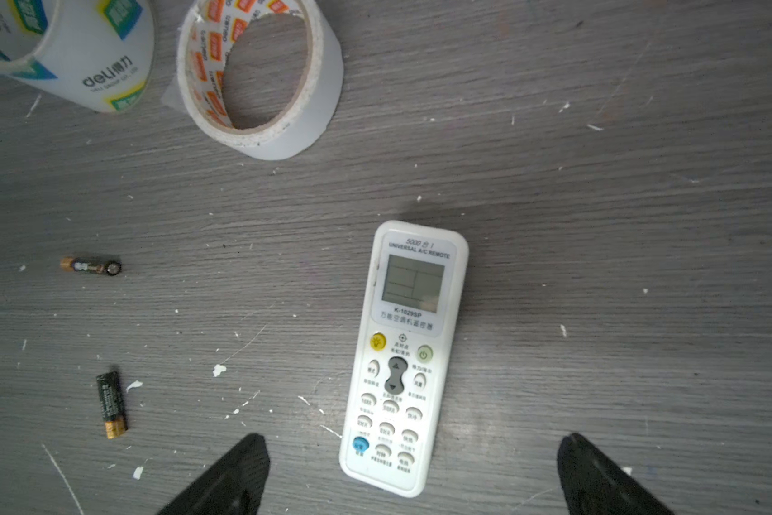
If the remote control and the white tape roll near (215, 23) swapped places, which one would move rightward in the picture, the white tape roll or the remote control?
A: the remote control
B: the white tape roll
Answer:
B: the white tape roll
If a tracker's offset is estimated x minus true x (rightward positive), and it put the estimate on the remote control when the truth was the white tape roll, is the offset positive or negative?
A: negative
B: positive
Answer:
B: positive
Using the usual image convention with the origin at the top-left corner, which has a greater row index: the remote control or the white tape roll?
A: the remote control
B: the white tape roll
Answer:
A: the remote control
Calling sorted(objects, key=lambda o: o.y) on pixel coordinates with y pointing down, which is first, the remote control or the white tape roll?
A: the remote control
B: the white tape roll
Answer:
B: the white tape roll
